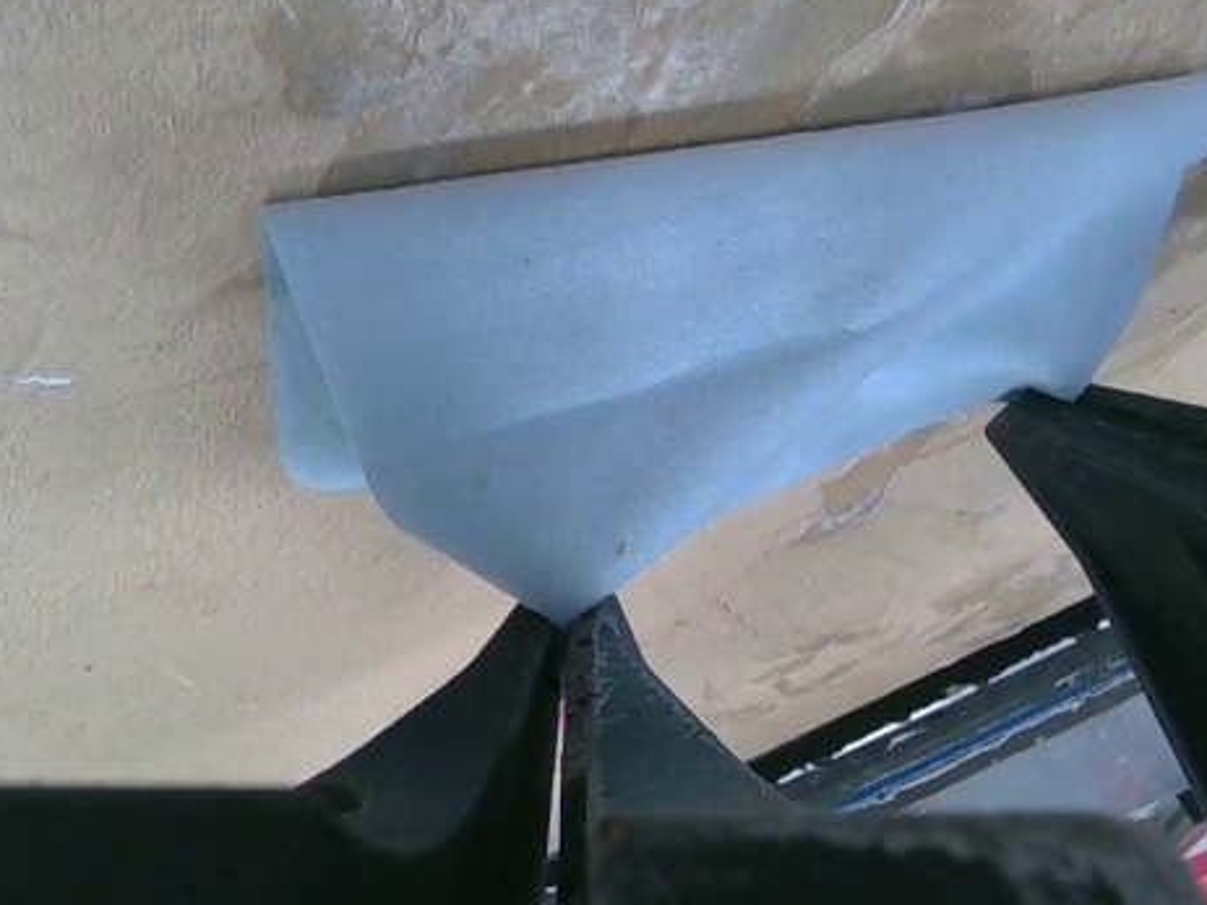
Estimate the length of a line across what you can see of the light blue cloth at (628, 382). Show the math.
Real span ≈ 13.3 cm
Edge pixels: (280, 431), (1129, 313)
Apparent span = √((1129 − 280)² + (431 − 313)²) = 857 px
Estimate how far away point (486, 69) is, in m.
0.11
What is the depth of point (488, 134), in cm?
11.6
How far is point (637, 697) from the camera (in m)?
0.10
